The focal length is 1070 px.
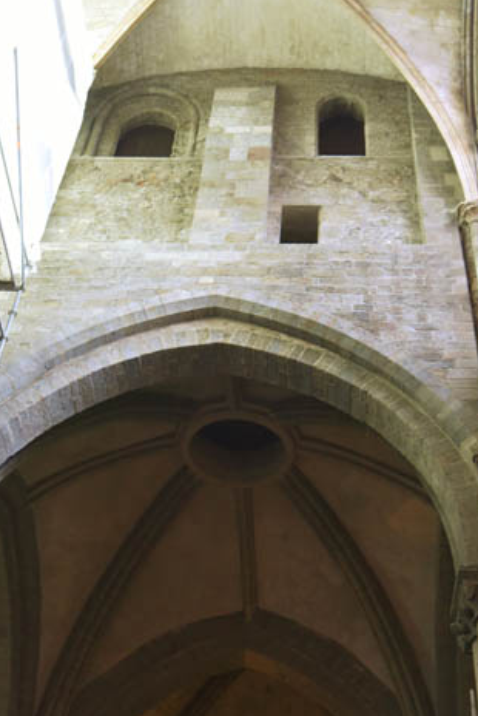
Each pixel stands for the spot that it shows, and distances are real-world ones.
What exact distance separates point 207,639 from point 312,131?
623 cm

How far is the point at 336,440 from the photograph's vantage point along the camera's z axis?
12.5 metres

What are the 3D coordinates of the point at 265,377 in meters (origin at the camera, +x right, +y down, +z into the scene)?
(0.24, 0.17, 9.53)

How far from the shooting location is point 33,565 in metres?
12.3

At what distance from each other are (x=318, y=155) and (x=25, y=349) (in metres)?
4.87

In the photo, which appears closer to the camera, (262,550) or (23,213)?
(23,213)

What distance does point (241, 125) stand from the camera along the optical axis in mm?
12413

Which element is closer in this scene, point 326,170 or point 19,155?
point 19,155

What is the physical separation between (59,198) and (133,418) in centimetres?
264

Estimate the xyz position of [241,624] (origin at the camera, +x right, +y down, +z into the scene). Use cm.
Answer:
(3, 328, 1314)

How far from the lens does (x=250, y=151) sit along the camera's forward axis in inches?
467

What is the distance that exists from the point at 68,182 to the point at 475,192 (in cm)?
443

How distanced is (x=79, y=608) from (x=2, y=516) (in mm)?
1656

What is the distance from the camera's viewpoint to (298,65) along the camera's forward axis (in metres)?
13.8

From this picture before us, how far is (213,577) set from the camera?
1335 cm

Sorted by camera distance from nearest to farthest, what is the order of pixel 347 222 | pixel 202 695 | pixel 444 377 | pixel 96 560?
pixel 444 377 → pixel 347 222 → pixel 96 560 → pixel 202 695

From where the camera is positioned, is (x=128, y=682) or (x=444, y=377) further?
(x=128, y=682)

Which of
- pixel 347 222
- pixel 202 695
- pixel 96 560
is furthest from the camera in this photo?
pixel 202 695

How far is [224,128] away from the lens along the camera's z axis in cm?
1239

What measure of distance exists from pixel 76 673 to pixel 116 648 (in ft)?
2.10

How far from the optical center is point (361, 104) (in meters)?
13.2

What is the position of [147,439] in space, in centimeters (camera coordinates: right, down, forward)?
(-108, 96, 1265)

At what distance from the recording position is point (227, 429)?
43.1ft
